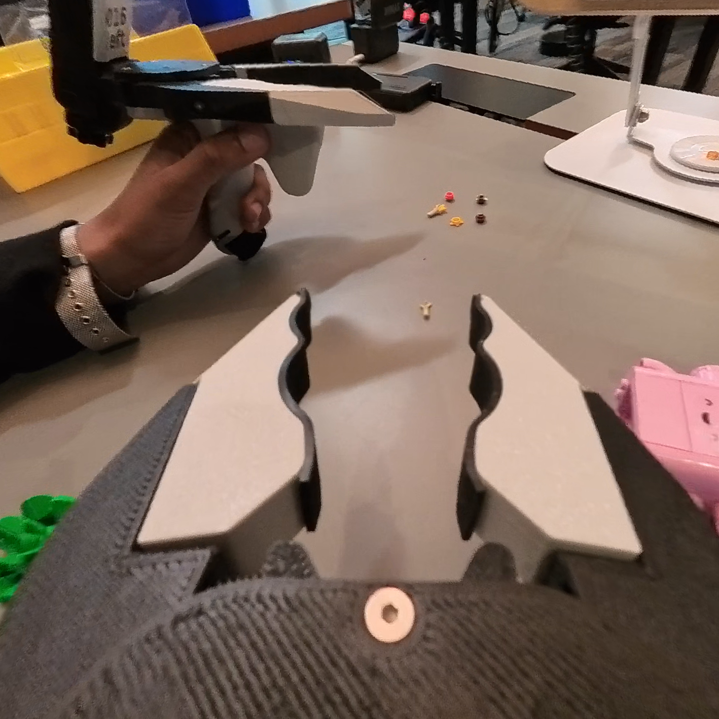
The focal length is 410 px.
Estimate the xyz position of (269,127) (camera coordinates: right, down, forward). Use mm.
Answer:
(-50, -133, 228)

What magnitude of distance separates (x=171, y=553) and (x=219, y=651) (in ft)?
0.063

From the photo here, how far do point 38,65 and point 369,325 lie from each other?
0.460m

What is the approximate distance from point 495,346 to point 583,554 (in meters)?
0.053

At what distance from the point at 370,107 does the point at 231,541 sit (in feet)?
0.715

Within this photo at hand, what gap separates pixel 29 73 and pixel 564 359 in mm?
563

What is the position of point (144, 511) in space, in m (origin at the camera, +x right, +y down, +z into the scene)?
(-0.034, 0.024, 0.070)

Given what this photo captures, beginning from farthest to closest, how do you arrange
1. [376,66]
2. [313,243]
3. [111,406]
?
1. [376,66]
2. [313,243]
3. [111,406]

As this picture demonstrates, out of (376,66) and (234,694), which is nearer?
(234,694)

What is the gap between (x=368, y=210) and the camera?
343 mm

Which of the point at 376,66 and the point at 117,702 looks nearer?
the point at 117,702

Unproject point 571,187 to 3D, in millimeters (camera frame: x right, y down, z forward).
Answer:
(178, -145, 318)

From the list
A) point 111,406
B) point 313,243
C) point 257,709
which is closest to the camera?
point 257,709

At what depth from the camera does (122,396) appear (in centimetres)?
25.2

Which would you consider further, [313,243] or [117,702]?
[313,243]

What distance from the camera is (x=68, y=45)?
0.217 metres

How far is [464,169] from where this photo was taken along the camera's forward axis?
36.5 cm

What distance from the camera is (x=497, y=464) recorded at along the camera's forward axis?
73mm

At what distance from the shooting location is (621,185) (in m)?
0.302

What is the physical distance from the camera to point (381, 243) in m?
0.309

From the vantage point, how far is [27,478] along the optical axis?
0.745ft

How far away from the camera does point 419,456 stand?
194 millimetres

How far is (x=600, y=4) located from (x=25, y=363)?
0.408m
